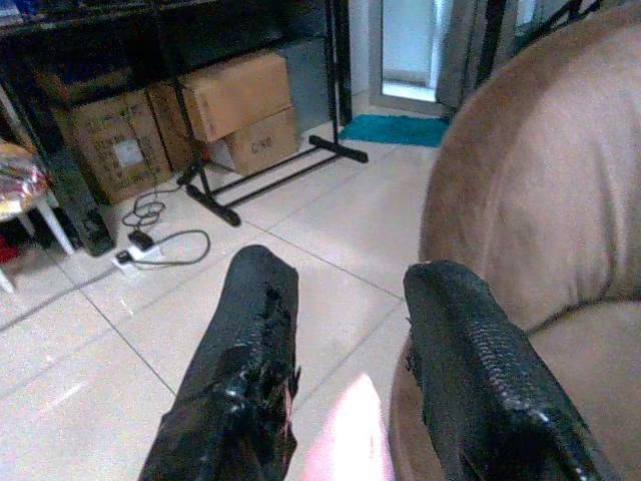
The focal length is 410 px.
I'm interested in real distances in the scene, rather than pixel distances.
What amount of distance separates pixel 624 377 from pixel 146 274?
1168 mm

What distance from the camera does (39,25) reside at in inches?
40.93

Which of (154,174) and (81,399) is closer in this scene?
(81,399)

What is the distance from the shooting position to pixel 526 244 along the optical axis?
1.381ft

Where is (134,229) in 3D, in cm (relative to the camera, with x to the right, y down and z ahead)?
(-59.1, -1.8, 129.6)

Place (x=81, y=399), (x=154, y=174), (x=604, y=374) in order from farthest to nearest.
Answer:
(x=154, y=174) > (x=81, y=399) > (x=604, y=374)

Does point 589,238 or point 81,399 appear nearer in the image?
point 589,238

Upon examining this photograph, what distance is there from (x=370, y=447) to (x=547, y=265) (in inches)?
10.76

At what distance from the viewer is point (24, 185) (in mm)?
1159

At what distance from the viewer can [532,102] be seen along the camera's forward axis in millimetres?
421

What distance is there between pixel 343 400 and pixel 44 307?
105.7 cm

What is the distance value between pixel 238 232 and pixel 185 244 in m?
0.17

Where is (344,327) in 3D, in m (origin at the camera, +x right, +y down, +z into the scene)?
(0.057, 0.221, 0.986)

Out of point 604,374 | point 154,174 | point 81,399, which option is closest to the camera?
point 604,374

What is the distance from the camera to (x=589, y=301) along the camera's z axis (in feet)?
1.69

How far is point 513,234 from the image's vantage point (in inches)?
16.32

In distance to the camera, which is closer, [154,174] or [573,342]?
[573,342]

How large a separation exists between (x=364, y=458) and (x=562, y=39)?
0.51m

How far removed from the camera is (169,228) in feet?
4.64

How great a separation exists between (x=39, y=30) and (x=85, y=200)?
18.86 inches

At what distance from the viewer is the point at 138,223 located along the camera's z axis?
1453 mm

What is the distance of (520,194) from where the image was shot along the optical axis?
0.41 meters

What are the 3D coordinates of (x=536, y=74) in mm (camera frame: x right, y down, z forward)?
(233, -174, 439)
